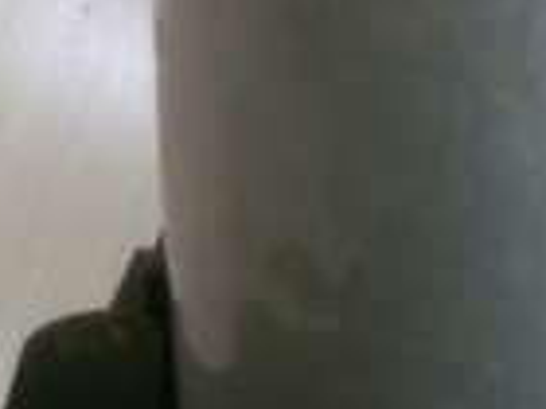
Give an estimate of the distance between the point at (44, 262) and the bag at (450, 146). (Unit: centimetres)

38.9 centimeters

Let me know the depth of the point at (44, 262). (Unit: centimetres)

42.1 centimeters

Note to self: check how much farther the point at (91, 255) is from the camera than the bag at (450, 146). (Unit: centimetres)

42.2 centimeters

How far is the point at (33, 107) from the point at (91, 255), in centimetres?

14.3 centimeters

